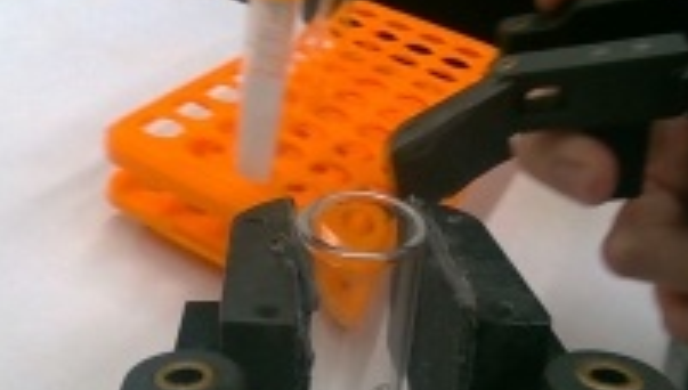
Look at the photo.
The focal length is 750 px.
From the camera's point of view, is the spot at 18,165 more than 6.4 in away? yes
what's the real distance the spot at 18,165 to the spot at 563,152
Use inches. 9.6 in
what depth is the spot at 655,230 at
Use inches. 8.6 in
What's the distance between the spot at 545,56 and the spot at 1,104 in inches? 11.2 in
